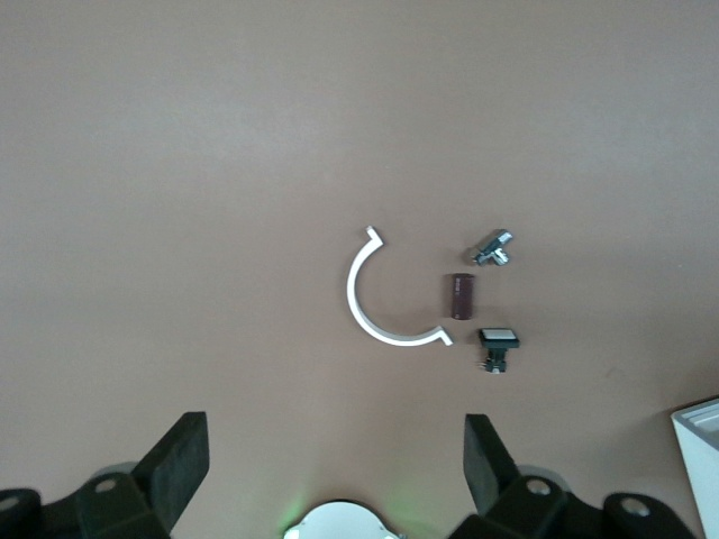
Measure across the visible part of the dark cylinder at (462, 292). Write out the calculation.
Physical size ≈ 6.4 cm
Endpoints: (461, 319), (463, 273)
Size in the image = √((463 - 461)² + (319 - 273)²) = 46 px
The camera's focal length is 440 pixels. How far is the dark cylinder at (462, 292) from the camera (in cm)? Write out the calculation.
Depth = focal length · physical size / size in the image = 440 · 6.4 / 46 = 61.2 cm
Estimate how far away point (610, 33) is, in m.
0.542
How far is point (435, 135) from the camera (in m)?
0.577
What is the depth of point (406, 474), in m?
0.686
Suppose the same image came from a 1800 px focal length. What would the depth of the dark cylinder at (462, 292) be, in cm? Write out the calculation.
Depth = focal length · physical size / size in the image = 1800 · 6.4 / 46 = 250.4 cm
